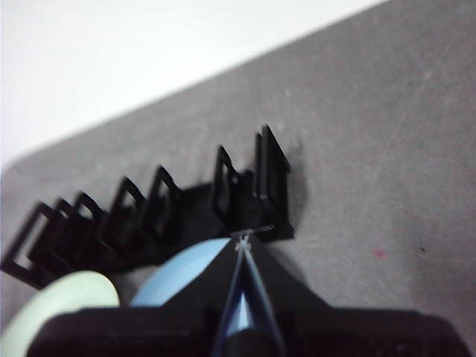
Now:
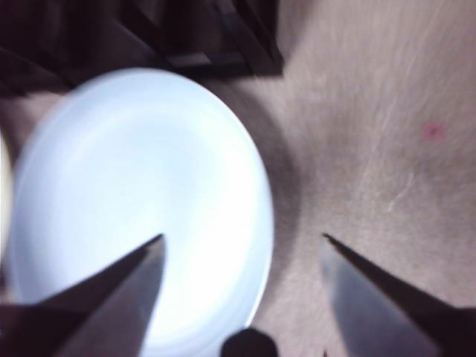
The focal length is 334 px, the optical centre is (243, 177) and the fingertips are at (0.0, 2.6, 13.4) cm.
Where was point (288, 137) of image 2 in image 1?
[301, 269]
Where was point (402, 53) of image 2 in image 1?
[355, 220]
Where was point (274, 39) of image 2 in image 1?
[287, 219]
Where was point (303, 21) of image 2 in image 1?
[301, 211]
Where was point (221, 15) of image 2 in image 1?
[261, 202]
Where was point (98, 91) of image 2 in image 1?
[189, 253]
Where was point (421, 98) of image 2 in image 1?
[369, 239]
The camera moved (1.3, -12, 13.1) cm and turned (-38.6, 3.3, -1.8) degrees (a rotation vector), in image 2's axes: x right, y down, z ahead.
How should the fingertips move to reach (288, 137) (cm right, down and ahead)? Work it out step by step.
In image 1: (301, 269)
Lens distortion: small
Without the rotation = (301, 269) rotated by (38.6, -3.3, 1.8) degrees = (284, 36)
Parallax in y = 36 − 137 = -101 px
Pixels from centre = 36 − 177 = -141 px
Depth = (focal length × move down − pixels from centre × move ahead) ÷ parallax = (334 × (-12) − (-141) × 13.1) ÷ (-101) = (-4008 − (-1847.1)) ÷ (-101) = -2160.9 ÷ (-101) = 21.4 cm
Right of the camera = (x − centre x) × depth ÷ focal length = (288 − 243) × 21.4 ÷ 334 = 2.9 cm
Down from the camera = (y − centre y) × depth ÷ focal length = (137 − 177) × 21.4 ÷ 334 = -2.6 cm
From the fingertips = (right, down, depth) − fingertips = (2.9, -2.6, 21.4) − (0.0, 2.6, 13.4) = (2.9, -5.2, 8.0) cm
Between the fingers? no
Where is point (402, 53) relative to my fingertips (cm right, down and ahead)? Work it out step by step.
In image 1: (355, 220)
Lens distortion: small
Without the rotation = (355, 220) rotated by (38.6, -3.3, 1.8) degrees = (351, -20)
Parallax in y = -20 − 53 = -73 px
Pixels from centre = -20 − 177 = -197 px
Depth = (focal length × move down − pixels from centre × move ahead) ÷ parallax = (334 × (-12) − (-197) × 13.1) ÷ (-73) = (-4008 − (-2580.7)) ÷ (-73) = -1427.3 ÷ (-73) = 19.6 cm
Right of the camera ≈ 9.2 cm
Down from the camera ≈ -7.2 cm
From the fingertips = (right, down, depth) − fingertips = (9.2, -7.2, 19.6) − (0.0, 2.6, 13.4) = (9.2, -9.8, 6.2) cm
Between the fingers? no
